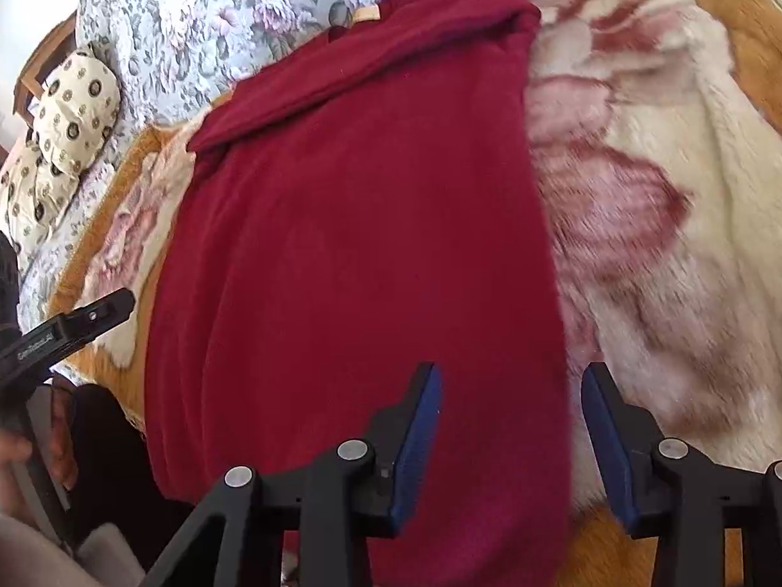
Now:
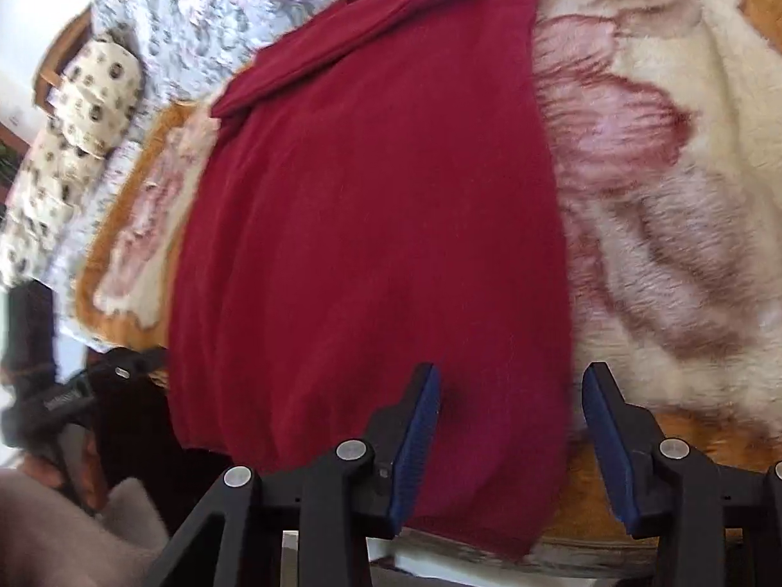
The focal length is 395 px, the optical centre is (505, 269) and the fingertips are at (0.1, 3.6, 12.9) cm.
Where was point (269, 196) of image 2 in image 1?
[253, 247]
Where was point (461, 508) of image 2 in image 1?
[465, 579]
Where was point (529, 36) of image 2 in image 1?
[522, 96]
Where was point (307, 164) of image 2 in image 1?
[290, 218]
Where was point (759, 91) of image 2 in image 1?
[754, 170]
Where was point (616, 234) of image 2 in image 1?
[612, 321]
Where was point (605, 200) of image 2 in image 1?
[602, 286]
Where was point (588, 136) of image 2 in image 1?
[584, 216]
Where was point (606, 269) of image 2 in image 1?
[603, 356]
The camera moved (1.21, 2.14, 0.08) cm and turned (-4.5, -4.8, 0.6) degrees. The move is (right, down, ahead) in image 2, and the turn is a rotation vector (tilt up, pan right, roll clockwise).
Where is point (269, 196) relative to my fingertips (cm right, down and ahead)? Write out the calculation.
Match in image 1: (253, 247)
Lens distortion: too large to triangulate
Estimated depth ≈ 22.6 cm
Right of the camera ≈ -15.7 cm
Down from the camera ≈ -4.9 cm
Offset = (right, down, depth) - fingertips = (-15.7, -4.9, 22.6) - (0.1, 3.6, 12.9) = (-15.8, -8.5, 9.7) cm
Between the fingers? no
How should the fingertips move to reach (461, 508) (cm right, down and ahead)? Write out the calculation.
Match in image 1: (465, 579)
Lens distortion: significant, but it mostly cancels in the depth
With the camera's turn undone = (465, 579) rotated by (4.5, 4.8, -0.6) degrees = (502, 531)
Parallax in x = 502 - 461 = 41 px
Pixels from centre = 502 - 505 = -3 px
Depth = (focal length × move right - pixels from centre × move ahead) / parallax = (395 × 1.21 - (-3) × 0.08) / 41 = (477.95 - (-0.24)) / 41 = 478.19 / 41 = 11.7 cm
Right of the camera ≈ -1.5 cm
Down from the camera ≈ 8.2 cm
Offset = (right, down, depth) - fingertips = (-1.5, 8.2, 11.7) - (0.1, 3.6, 12.9) = (-1.6, 4.6, -1.2) cm
Between the fingers? no
